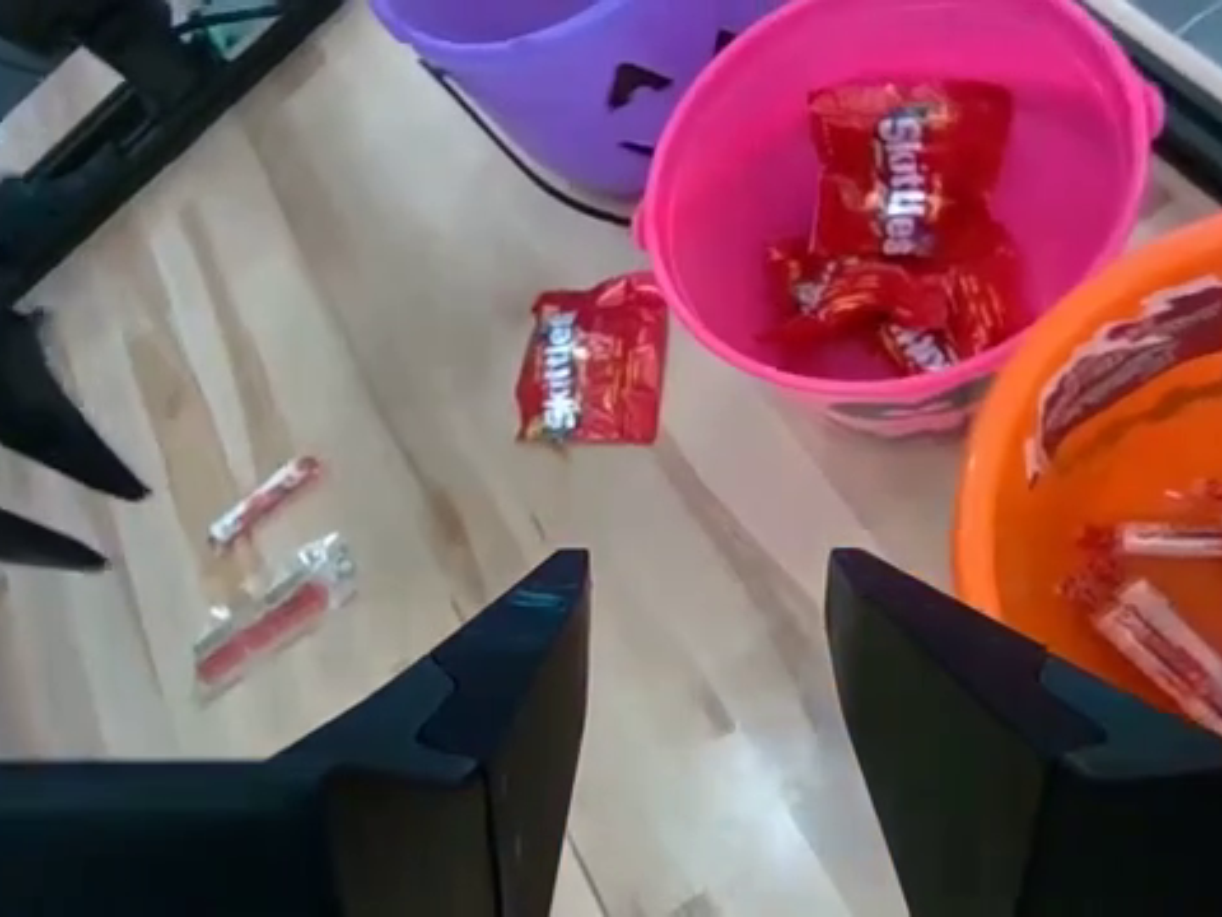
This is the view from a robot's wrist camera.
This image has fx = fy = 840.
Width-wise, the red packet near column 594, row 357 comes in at 69 millimeters.
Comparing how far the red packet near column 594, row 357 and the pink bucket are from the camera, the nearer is the pink bucket.
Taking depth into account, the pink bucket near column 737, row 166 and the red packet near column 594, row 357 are 118 millimeters apart.
